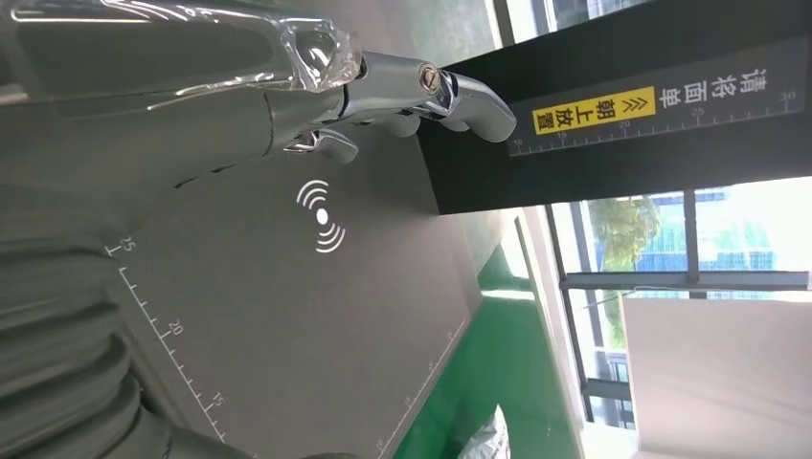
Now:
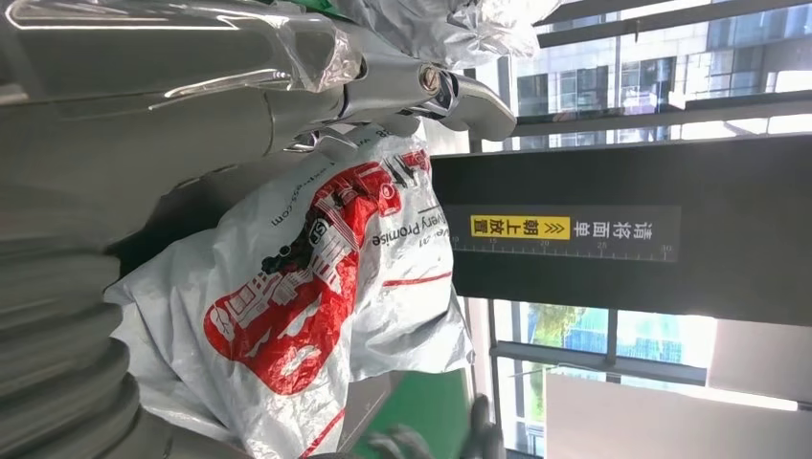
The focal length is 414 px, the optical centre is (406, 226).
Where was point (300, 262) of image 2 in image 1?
moved
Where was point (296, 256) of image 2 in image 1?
moved
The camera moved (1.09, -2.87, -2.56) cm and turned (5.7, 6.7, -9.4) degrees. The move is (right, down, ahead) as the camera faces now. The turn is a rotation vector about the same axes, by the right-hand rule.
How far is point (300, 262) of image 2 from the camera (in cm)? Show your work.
Same point in image 1: it moved, so can't triangulate
Depth ≈ 19.4 cm
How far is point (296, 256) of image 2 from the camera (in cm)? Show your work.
Same point in image 1: it moved, so can't triangulate
Depth ≈ 19.6 cm
